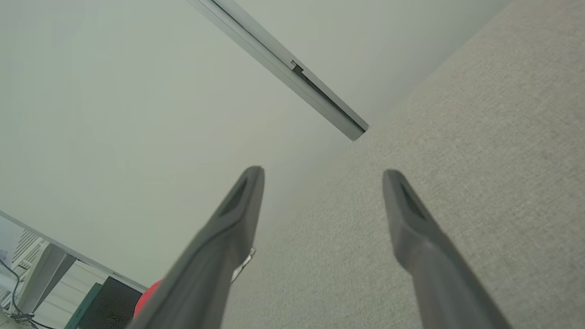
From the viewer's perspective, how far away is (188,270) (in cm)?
7.0

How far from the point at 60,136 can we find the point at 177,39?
0.485 metres

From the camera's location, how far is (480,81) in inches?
11.71

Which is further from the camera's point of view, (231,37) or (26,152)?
(26,152)

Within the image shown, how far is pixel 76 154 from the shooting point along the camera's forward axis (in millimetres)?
938

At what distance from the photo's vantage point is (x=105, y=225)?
109.2 centimetres

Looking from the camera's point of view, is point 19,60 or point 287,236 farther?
point 19,60

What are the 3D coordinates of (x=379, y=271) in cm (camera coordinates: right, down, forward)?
(7.4, 9.2, 25.4)

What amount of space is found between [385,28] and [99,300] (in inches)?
90.61

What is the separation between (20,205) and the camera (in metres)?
1.089

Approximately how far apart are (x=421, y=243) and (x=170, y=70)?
0.803 meters

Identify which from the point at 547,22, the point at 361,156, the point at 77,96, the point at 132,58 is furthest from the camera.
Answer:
the point at 77,96

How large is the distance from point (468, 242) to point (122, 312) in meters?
2.318

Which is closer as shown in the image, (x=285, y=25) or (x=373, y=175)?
(x=373, y=175)

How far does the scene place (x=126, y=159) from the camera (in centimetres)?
92.5

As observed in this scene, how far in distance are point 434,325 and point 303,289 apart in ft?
0.935

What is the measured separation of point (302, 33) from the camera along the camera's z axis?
0.673m

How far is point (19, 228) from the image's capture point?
3.760 ft

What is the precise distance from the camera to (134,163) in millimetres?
929

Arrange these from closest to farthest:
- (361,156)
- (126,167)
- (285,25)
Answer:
(361,156) < (285,25) < (126,167)

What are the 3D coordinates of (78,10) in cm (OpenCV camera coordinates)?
(-48.6, -35.0, 71.6)

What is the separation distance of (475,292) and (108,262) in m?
1.400

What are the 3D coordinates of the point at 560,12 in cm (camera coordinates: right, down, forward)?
(26.2, -15.0, 25.9)
